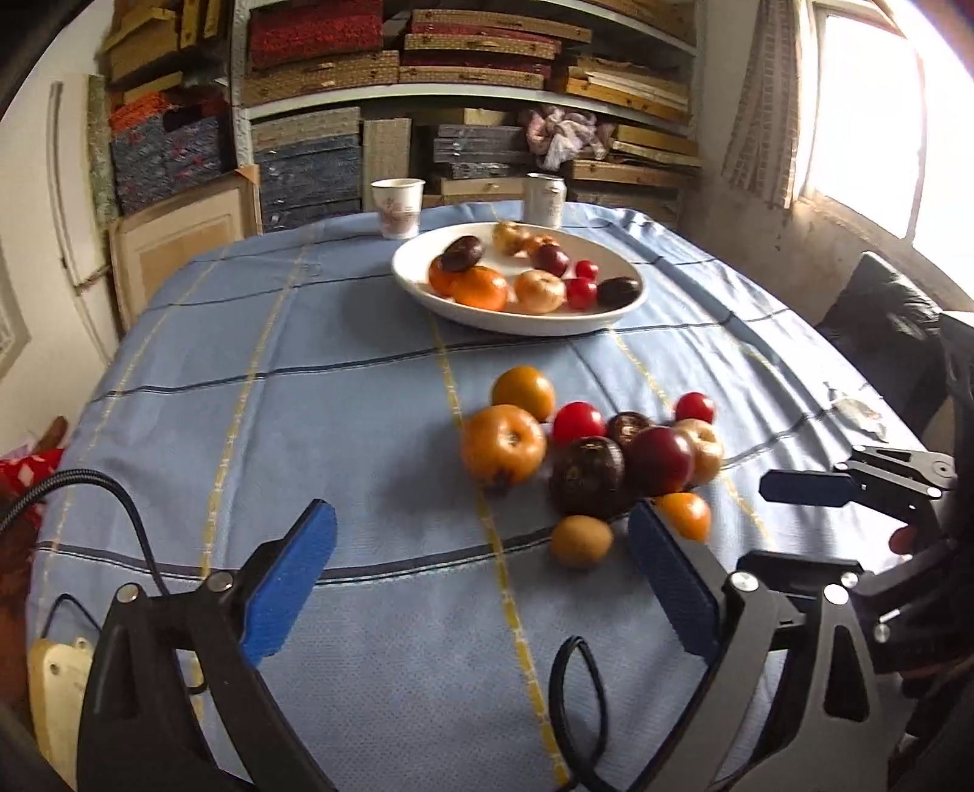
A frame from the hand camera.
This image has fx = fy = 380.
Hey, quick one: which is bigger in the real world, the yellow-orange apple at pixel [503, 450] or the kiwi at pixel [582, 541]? the yellow-orange apple
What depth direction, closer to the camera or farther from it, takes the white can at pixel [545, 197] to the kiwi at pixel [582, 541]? closer
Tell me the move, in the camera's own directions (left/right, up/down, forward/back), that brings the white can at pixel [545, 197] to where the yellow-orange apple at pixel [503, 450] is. left by 3.4 inches, then down by 13.2 inches, then back by 12.8 inches
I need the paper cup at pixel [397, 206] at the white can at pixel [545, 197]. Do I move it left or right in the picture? right
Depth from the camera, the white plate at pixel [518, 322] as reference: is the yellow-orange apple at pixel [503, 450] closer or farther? closer
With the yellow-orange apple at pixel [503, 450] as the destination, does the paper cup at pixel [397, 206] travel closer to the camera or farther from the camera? closer
